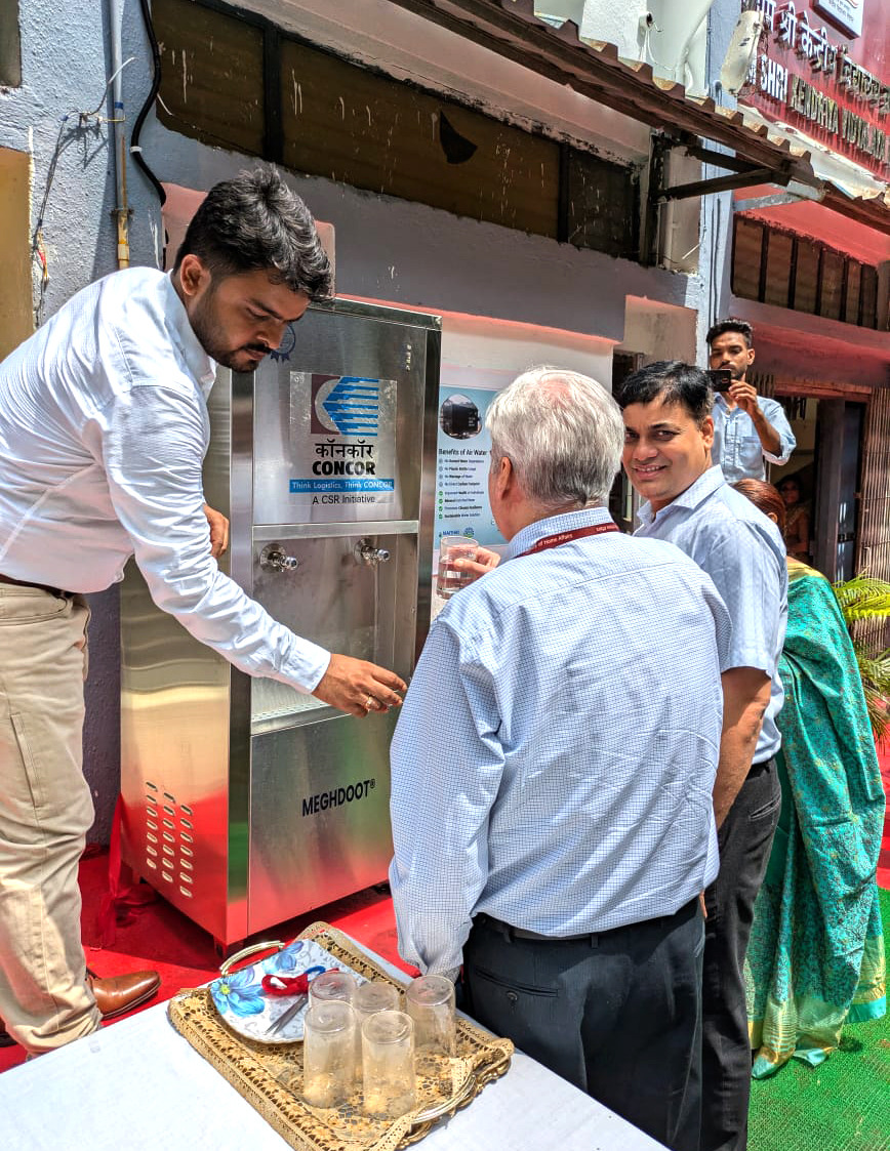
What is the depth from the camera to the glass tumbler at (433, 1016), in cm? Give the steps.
Edges: (430, 975), (430, 1055)
Physical size across the line of sight ≈ 12.3 cm
Size in the image = 1055 - 975 = 80 px
Focal length ≈ 830 px
Depth = focal length · physical size / size in the image = 830 · 12.3 / 80 = 127.6 cm
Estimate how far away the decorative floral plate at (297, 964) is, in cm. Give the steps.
Edges: (235, 1033), (324, 946)
Physical size across the line of sight ≈ 20.7 cm
Size in the image = √((324 - 235)² + (1033 - 946)²) = 124 px
Depth = focal length · physical size / size in the image = 830 · 20.7 / 124 = 138.6 cm
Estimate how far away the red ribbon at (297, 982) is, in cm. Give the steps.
Edges: (261, 983), (326, 973)
Physical size across the line of sight ≈ 11.2 cm
Size in the image = √((326 - 261)² + (983 - 973)²) = 66 px
Depth = focal length · physical size / size in the image = 830 · 11.2 / 66 = 140.8 cm
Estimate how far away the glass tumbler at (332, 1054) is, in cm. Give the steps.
Edges: (329, 1001), (329, 1108)
Physical size across the line of sight ≈ 15.6 cm
Size in the image = 1108 - 1001 = 107 px
Depth = focal length · physical size / size in the image = 830 · 15.6 / 107 = 121.0 cm
